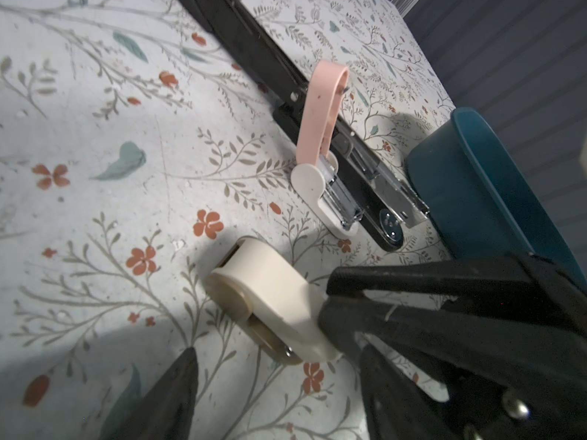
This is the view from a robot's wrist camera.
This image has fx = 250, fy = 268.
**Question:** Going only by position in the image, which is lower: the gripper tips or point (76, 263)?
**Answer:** In the image, the gripper tips appear lower than point (76, 263).

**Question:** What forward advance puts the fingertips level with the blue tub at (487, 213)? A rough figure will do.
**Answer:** The blue tub at (487, 213): 6 inches.

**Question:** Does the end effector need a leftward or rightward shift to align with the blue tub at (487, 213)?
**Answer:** Right, judging by the image.

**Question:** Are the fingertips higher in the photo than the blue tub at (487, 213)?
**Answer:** No.

